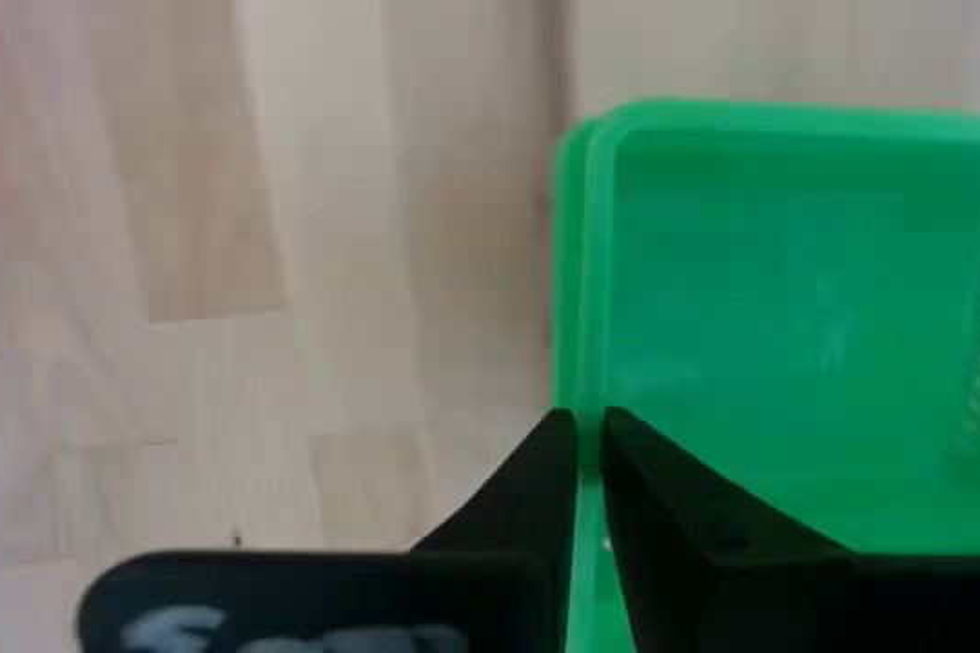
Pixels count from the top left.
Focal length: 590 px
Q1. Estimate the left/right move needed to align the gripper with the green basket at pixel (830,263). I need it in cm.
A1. 8.5 cm to the right.

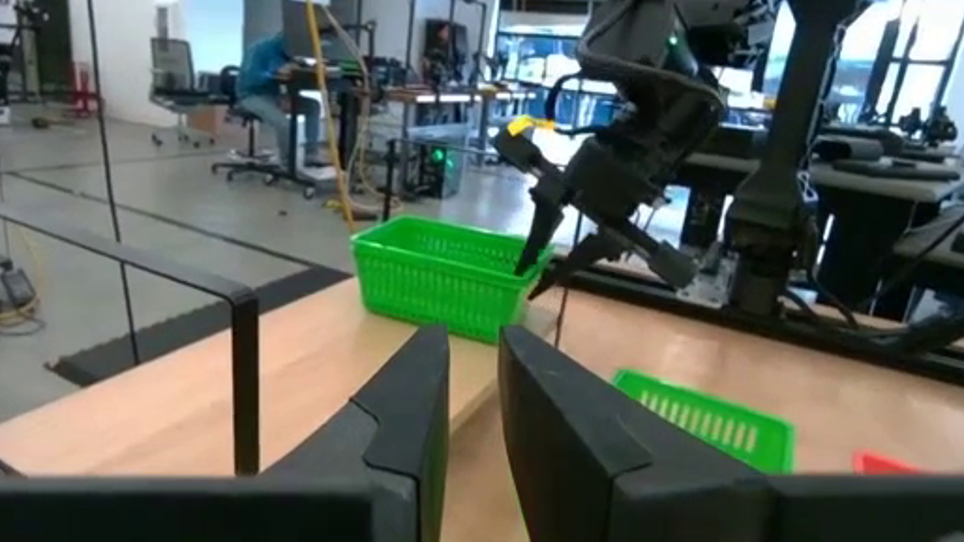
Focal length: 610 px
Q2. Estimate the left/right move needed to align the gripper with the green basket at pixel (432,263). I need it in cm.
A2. 0.4 cm to the left.

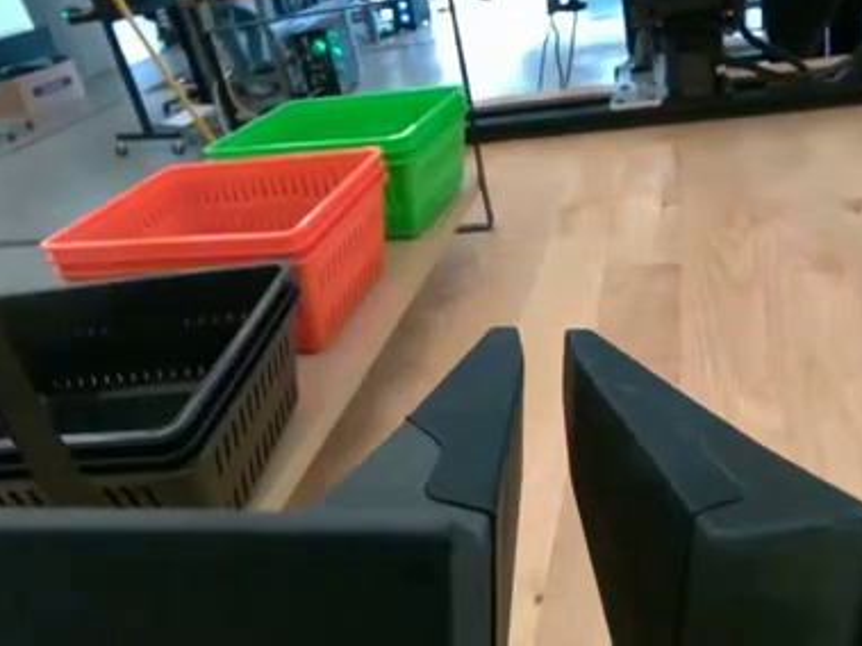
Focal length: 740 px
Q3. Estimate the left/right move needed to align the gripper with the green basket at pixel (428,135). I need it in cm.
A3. 4.2 cm to the left.

